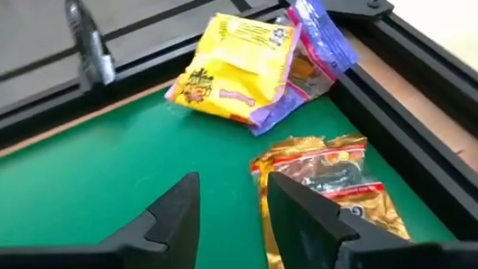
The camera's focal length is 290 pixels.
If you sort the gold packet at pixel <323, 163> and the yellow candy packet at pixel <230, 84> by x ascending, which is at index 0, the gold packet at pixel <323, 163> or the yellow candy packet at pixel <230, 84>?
The yellow candy packet
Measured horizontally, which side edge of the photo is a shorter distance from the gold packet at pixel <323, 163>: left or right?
Right
